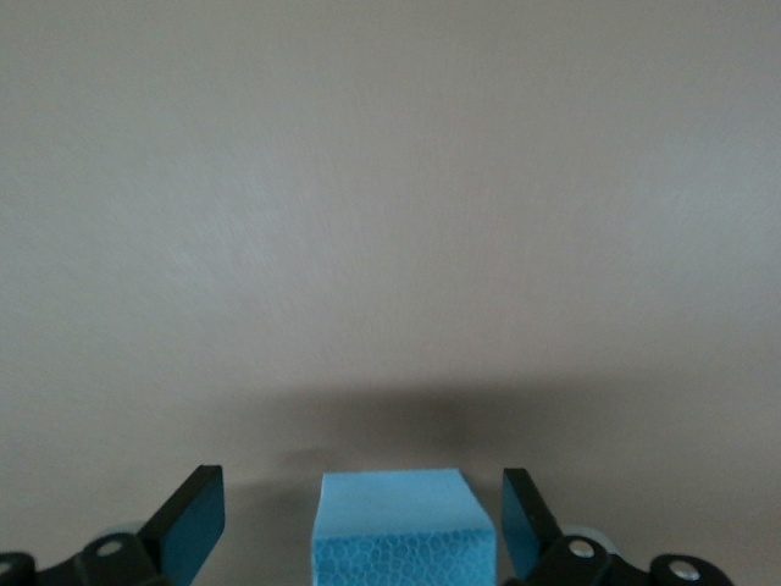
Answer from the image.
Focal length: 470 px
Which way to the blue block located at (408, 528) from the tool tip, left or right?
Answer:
right
